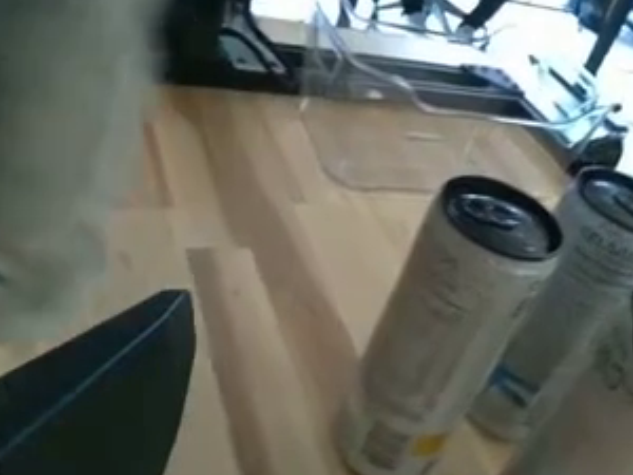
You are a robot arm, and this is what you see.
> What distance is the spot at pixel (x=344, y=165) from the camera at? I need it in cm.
roughly 58 centimetres
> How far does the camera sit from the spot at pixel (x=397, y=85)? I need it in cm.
roughly 72 centimetres
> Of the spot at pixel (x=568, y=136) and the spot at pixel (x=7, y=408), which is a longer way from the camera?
the spot at pixel (x=568, y=136)
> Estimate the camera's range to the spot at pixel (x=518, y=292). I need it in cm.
roughly 27 centimetres
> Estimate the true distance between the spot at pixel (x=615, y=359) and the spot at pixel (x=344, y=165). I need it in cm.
roughly 36 centimetres
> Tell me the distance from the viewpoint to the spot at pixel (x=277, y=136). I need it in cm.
roughly 59 centimetres
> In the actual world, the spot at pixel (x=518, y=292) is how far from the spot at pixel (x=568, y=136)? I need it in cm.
roughly 51 centimetres
